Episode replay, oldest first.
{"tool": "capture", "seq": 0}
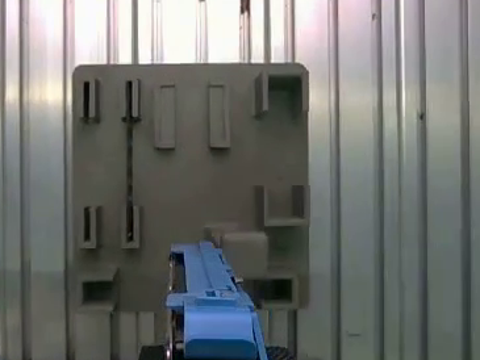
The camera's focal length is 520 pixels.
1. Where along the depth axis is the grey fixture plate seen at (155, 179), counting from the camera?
0.456 metres, roughly.
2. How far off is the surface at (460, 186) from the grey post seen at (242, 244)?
Somewhere around 0.267 metres.
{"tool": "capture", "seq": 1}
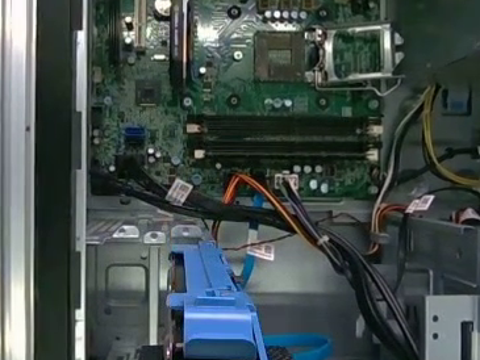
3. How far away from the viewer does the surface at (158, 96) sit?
Estimated at 0.430 metres.
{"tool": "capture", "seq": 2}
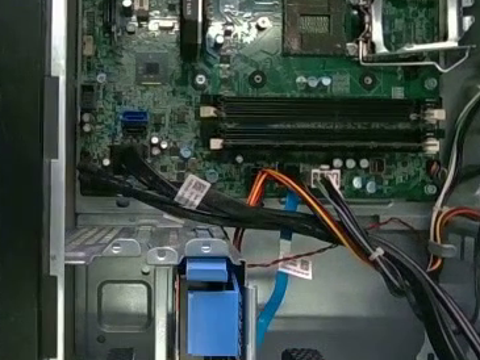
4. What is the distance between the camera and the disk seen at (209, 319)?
The depth is 0.211 metres.
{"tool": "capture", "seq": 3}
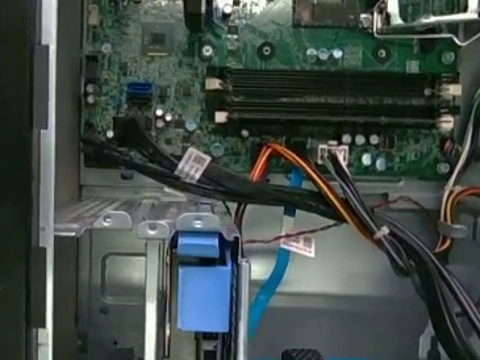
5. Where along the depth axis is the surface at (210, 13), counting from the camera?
0.334 metres, roughly.
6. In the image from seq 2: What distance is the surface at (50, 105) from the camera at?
0.191 metres, roughly.
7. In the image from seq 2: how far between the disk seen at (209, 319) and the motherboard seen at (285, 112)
Somewhere around 0.178 metres.
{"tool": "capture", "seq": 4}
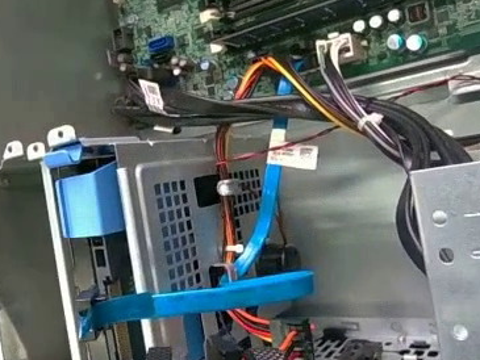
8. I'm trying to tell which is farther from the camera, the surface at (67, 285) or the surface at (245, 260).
The surface at (245, 260) is further.
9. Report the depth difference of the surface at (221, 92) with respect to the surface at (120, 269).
Just about 0.119 metres.
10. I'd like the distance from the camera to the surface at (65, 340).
The surface at (65, 340) sits about 0.289 metres away.
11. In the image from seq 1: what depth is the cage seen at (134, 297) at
Looks like 0.443 metres.
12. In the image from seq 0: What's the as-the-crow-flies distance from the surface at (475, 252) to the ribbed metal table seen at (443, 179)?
~0.073 metres
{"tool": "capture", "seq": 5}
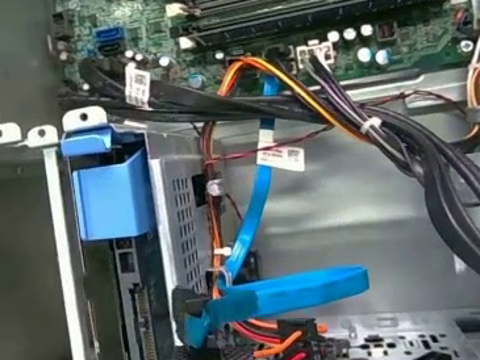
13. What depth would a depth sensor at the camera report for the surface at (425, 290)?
That's 0.324 metres.
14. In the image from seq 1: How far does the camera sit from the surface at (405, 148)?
It's 0.466 metres away.
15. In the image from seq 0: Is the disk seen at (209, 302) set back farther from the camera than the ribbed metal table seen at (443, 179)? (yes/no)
no
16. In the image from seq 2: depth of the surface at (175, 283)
It's about 0.215 metres away.
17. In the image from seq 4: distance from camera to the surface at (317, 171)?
Around 0.333 metres.
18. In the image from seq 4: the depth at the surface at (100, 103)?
Roughly 0.347 metres.
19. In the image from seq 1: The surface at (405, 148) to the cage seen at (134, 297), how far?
My estimate is 0.265 metres.
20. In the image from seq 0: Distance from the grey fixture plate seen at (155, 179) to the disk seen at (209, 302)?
Looks like 0.321 metres.
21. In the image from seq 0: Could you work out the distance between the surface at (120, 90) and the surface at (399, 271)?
About 0.297 metres.
